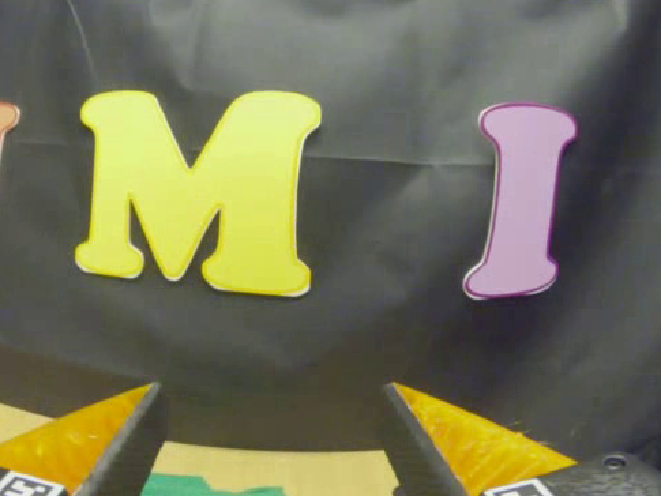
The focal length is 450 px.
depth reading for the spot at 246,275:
22.7 in
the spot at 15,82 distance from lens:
21.1 in
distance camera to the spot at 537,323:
24.2 in
